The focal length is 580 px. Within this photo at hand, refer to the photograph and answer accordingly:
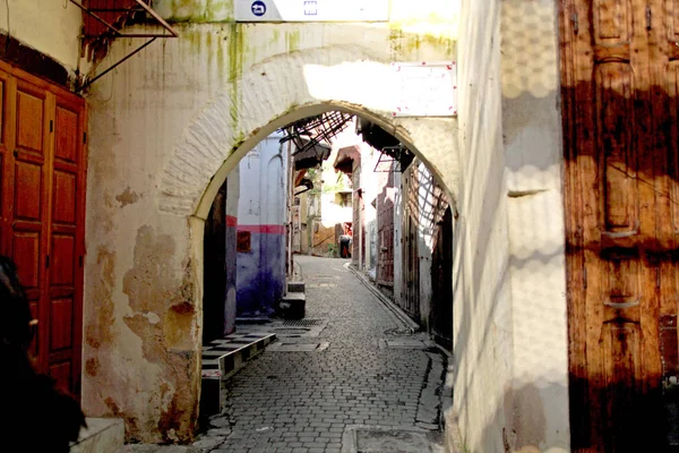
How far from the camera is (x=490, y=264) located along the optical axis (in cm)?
310

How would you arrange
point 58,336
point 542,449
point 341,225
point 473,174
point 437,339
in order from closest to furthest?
1. point 542,449
2. point 473,174
3. point 58,336
4. point 437,339
5. point 341,225

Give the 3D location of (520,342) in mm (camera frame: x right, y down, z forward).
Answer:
(834, 536, 2658)

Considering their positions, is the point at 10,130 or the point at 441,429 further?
the point at 441,429

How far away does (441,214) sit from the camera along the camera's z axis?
27.8ft

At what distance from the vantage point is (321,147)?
1652 cm

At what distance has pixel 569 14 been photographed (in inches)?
110

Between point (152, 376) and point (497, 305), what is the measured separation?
120 inches

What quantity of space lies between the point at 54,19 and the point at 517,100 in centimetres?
364

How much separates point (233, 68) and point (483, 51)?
2327 millimetres

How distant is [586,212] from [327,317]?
411 inches

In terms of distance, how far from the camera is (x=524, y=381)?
104 inches

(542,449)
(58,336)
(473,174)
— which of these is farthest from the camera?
(58,336)

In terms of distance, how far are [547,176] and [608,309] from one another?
681mm

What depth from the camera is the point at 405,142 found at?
15.6 ft

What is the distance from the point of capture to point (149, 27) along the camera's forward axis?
4.86 m

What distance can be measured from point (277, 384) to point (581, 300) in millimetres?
4734

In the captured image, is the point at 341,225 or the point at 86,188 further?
the point at 341,225

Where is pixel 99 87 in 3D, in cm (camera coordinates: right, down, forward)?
(-205, -118, 491)

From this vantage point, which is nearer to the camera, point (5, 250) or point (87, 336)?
point (5, 250)

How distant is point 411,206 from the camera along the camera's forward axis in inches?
468

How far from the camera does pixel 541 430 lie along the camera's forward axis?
264cm

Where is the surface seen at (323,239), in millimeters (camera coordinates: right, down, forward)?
(-1303, 1033, 45688)
